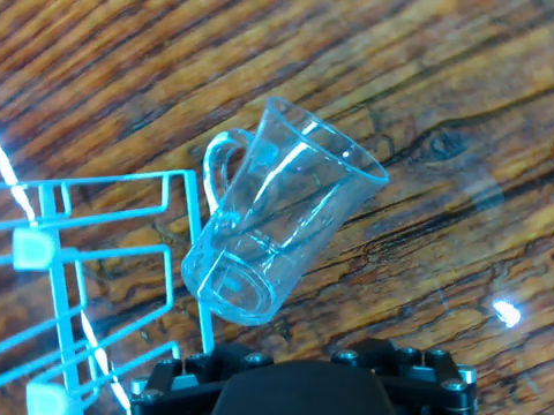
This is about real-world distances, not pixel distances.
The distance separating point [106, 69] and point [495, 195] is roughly 12 inches.
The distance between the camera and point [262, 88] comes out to 14 inches.
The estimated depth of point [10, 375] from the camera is 18 inches.
